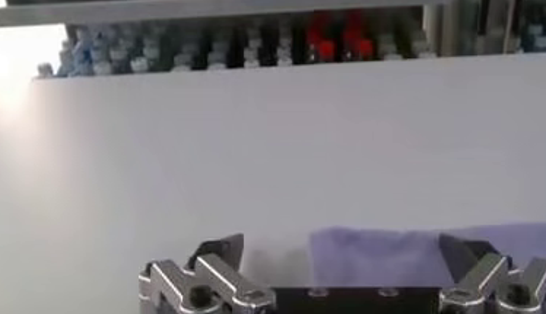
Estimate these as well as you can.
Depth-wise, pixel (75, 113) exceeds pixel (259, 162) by 7 cm.
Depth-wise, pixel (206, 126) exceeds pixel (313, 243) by 10 cm.
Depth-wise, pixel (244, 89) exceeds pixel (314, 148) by 8 cm.
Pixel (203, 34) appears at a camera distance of 115 cm.
